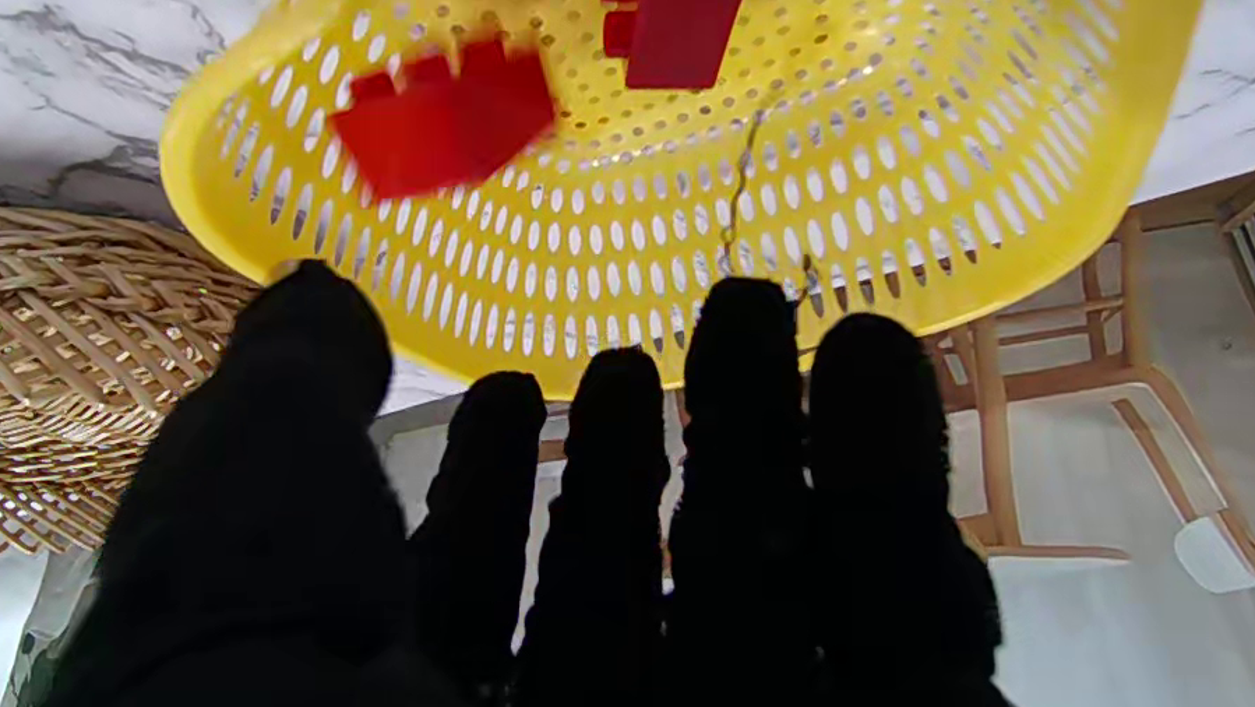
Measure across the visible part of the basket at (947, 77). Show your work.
Physical size ≈ 15.9 cm
Opposite edges: (177, 99), (1173, 99)
Size in the image = 1173 - 177 = 996 px
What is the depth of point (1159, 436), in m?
0.55
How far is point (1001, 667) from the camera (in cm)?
50.8
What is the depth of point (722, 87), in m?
0.21
